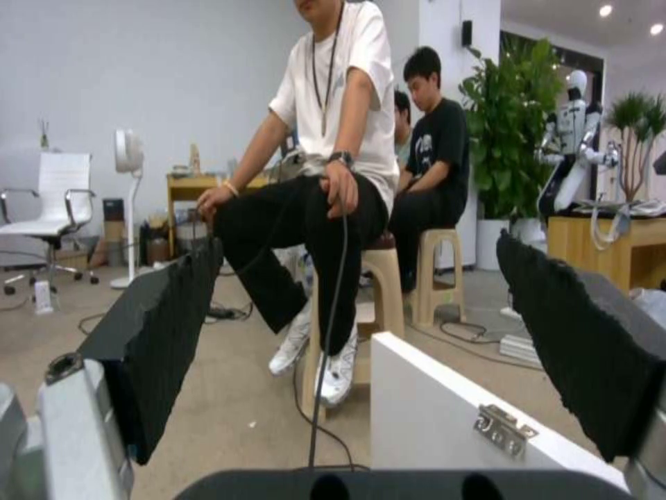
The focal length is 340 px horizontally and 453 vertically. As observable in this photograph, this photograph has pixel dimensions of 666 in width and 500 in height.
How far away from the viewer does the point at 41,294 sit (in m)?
2.158

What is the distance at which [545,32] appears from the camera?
612.5 cm

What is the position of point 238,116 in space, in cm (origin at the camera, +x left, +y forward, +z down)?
(126.9, 442.5, -128.2)

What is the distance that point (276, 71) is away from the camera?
4576 mm

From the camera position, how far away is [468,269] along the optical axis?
11.261 ft

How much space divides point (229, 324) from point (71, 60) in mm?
3487

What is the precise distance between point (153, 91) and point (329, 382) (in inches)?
161.50

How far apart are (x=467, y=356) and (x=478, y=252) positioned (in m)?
2.109

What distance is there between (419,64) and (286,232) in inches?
53.70

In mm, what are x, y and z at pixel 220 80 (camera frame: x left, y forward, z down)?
(1472, 4320, -1599)

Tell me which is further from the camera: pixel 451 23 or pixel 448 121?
pixel 451 23

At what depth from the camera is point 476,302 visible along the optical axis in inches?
92.11

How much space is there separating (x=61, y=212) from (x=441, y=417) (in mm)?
3561

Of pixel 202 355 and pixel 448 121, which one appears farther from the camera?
pixel 448 121

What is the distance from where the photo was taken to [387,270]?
1.132 meters

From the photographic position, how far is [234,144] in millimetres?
4408

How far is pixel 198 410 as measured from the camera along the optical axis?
1.172 m

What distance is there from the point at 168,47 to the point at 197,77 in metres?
0.398

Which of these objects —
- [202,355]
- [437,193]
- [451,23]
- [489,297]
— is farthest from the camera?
[451,23]

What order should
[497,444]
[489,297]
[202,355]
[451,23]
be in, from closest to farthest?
[497,444]
[202,355]
[489,297]
[451,23]

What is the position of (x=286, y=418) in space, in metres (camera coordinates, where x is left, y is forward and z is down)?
(0.165, 1.131, 0.432)

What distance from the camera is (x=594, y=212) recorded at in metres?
1.636

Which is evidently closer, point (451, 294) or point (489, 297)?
point (451, 294)
